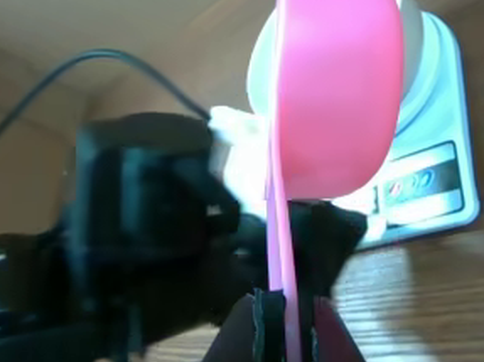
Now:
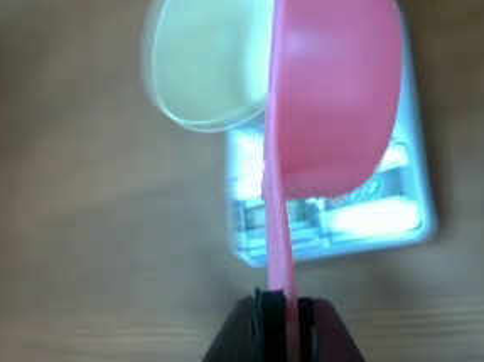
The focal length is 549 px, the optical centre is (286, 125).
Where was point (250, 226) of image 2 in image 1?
hidden
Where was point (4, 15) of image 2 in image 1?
[123, 67]
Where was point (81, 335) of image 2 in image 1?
hidden
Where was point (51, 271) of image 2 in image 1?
hidden
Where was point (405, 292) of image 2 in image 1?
[455, 270]
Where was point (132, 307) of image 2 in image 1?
hidden
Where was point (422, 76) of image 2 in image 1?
[475, 93]
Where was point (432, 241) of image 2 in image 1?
[480, 227]
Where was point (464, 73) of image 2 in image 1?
out of view
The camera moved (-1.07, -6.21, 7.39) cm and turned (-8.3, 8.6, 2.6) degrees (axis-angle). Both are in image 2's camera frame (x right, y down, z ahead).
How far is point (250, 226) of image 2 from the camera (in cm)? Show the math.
In image 1: hidden, so can't triangulate
Depth by eye ≈ 40.7 cm
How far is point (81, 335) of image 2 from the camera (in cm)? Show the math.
In image 1: hidden, so can't triangulate
Depth by eye ≈ 52.9 cm
